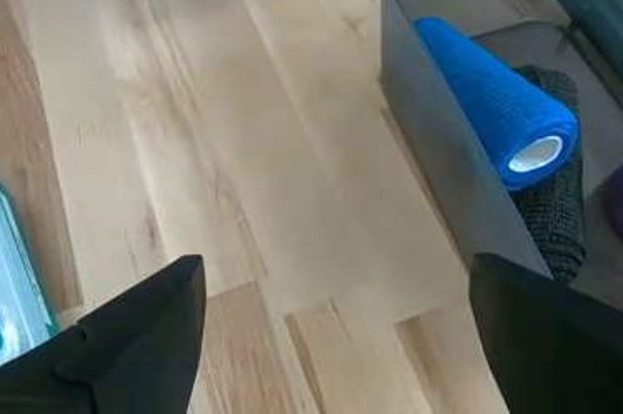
Horizontally speaking, does the blue roll at (493, 98) need to move left or right to be in the middle of the image? Answer: left
Hey, if I nudge the gripper 9 cm forward, are the fingertips going to end up short of the blue roll at (493, 98)? Yes or no? Answer: Yes
